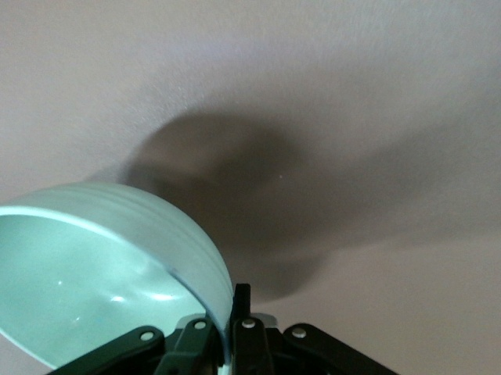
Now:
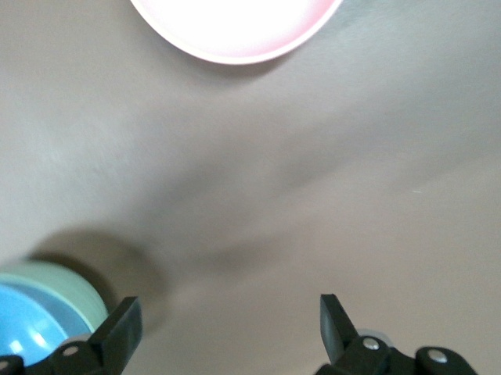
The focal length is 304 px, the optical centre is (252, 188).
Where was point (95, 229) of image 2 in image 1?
[230, 103]
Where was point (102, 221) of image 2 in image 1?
[244, 86]
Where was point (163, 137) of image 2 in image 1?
out of view
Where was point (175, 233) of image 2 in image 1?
[384, 106]
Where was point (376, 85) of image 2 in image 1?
out of view
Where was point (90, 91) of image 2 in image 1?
out of view
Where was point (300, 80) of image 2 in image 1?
out of view
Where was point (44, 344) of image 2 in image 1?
[151, 291]
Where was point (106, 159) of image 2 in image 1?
out of view
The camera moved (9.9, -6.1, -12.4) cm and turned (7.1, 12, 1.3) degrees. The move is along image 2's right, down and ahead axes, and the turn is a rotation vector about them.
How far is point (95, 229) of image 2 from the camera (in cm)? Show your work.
Same point in image 1: (230, 103)
Lens distortion: small
Corrected for the turn = (230, 103) rotated by (-7.1, -12, -1.3) degrees = (164, 141)
Shift in y = 141 - 229 = -88 px
Pixels from centre = 141 - 188 = -47 px
Depth = (focal length × move down - pixels from centre × move ahead) / shift = (304 × (-6.1) - (-47) × (-12.4)) / (-88) = (-1854.4 - 582.8) / (-88) = -2437.2 / (-88) = 27.7 cm
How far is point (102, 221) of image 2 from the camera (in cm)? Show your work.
Same point in image 1: (244, 86)
Lens distortion: small
Corrected for the turn = (244, 86) rotated by (-7.1, -12, -1.3) degrees = (178, 125)
Shift in y = 125 - 221 = -96 px
Pixels from centre = 125 - 188 = -63 px
Depth = (focal length × move down - pixels from centre × move ahead) / shift = (304 × (-6.1) - (-63) × (-12.4)) / (-96) = (-1854.4 - 781.2) / (-96) = -2635.6 / (-96) = 27.5 cm
